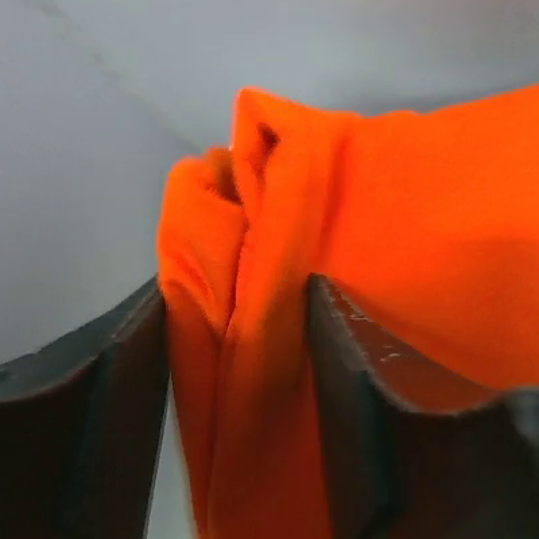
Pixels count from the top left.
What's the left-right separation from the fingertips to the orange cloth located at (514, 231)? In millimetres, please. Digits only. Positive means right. 71
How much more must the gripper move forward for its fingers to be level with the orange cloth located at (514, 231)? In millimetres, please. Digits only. 5
